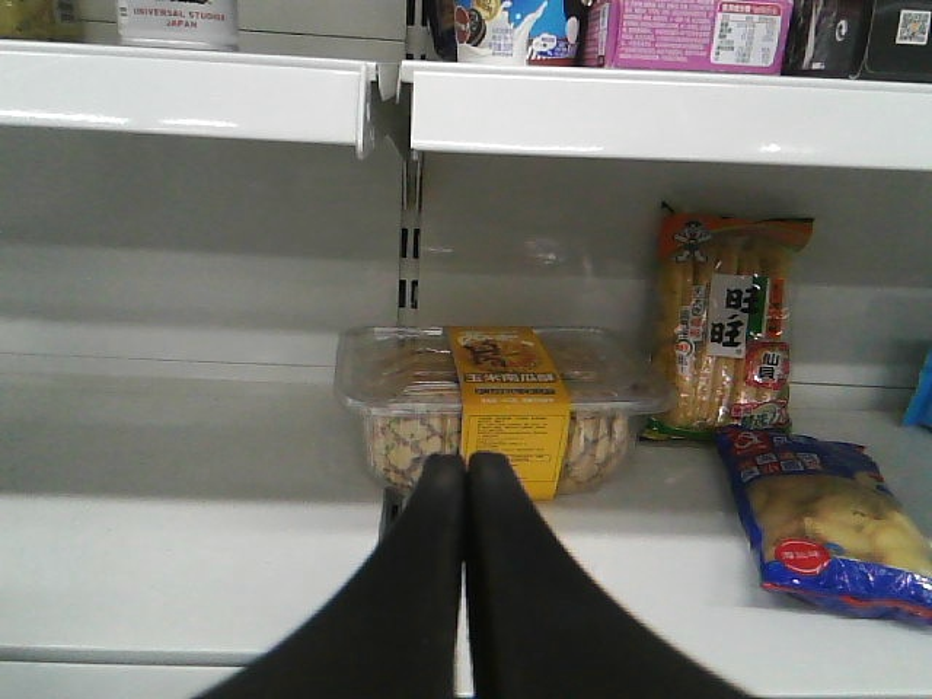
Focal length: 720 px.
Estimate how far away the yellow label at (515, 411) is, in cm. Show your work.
Real size ≈ 7.1 cm
Edges: (463, 417), (570, 405)
Size in pixels = √((570 − 463)² + (417 − 405)²) = 108 px
Depth = focal length × real size / size in pixels = 720 × 7.1 / 108 = 47.3 cm
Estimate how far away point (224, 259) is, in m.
0.657
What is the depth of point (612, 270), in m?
0.666
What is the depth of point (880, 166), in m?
0.268
